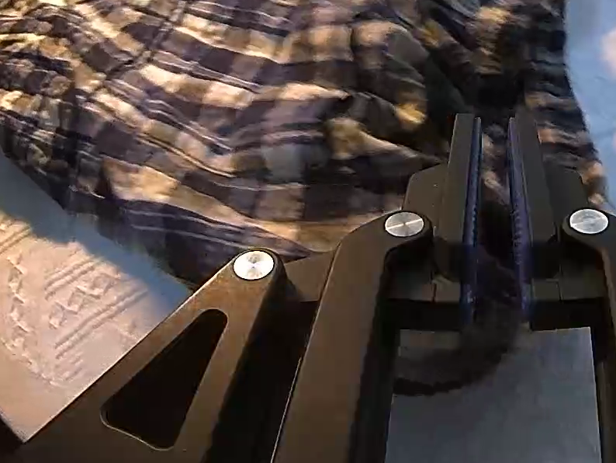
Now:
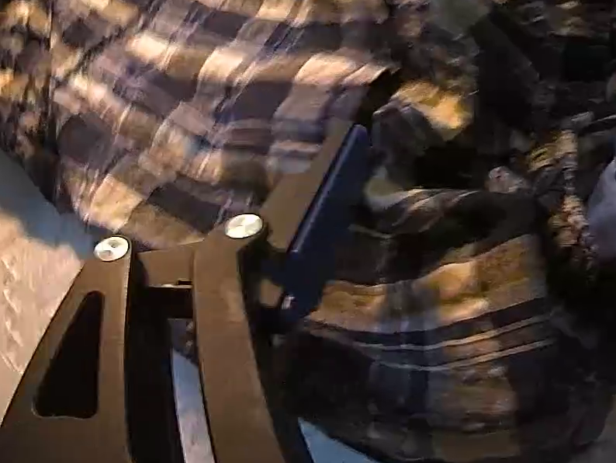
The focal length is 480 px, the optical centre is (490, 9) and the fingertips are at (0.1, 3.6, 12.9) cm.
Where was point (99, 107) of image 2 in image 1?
[126, 117]
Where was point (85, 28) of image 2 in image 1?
[103, 53]
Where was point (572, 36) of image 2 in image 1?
[489, 73]
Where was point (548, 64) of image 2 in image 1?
[470, 93]
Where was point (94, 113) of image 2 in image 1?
[123, 121]
